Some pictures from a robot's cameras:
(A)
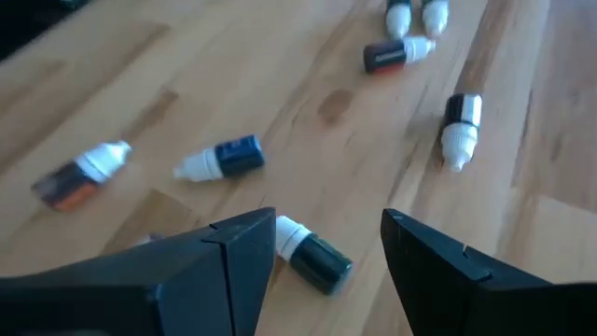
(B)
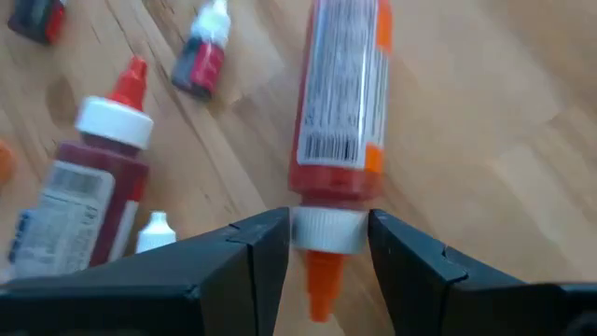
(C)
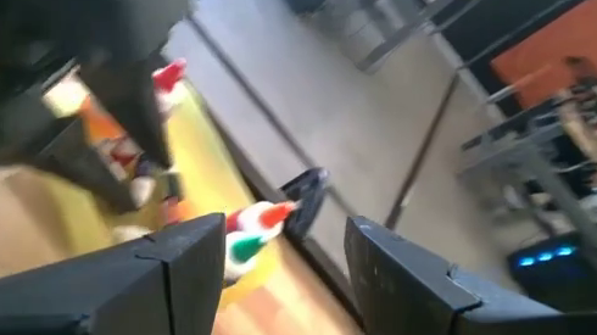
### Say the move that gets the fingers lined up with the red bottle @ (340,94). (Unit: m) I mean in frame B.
right: 0.00 and up: 0.04

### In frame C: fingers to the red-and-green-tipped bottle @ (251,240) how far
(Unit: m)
0.14

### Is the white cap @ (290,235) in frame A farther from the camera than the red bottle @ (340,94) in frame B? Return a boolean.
true

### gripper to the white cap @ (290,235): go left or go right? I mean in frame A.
left

